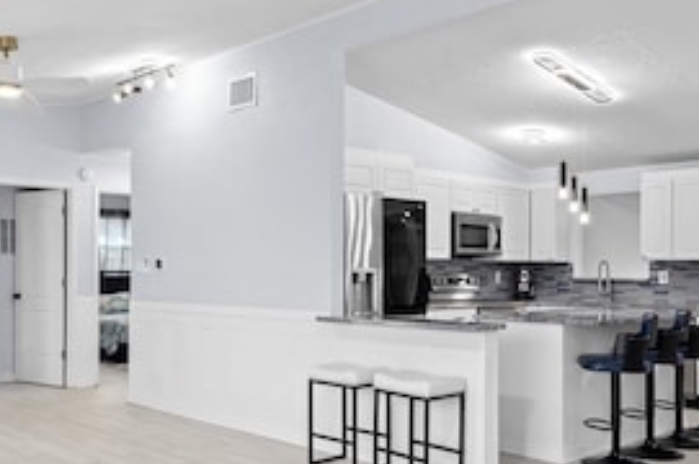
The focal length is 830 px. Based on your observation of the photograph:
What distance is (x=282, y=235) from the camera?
231 inches

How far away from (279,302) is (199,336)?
1008mm

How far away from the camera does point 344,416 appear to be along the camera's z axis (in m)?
4.92

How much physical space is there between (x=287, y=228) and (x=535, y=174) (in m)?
4.13

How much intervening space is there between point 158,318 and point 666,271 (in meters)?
4.90

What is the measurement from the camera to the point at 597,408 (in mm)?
5625

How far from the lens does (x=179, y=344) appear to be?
6.74 m

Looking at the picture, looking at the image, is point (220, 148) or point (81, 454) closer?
point (81, 454)

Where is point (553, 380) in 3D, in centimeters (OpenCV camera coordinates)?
(128, 94, 527)

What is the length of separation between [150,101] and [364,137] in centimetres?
191

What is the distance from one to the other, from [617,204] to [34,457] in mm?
6267

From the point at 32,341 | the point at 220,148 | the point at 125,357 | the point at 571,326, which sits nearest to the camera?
the point at 571,326

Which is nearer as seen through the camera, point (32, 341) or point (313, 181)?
point (313, 181)

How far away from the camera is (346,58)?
220 inches

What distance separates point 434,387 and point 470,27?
2236 mm

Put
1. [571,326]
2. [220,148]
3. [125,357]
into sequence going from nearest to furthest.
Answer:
[571,326] → [220,148] → [125,357]

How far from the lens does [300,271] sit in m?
5.76

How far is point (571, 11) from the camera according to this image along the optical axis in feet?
16.2

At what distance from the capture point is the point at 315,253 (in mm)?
5646

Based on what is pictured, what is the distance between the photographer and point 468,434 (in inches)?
185

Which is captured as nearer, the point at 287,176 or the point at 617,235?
the point at 287,176

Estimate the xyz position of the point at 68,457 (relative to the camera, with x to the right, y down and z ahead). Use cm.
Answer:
(-184, 147, 524)

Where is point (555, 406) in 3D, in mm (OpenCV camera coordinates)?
(1293, 1104, 5249)
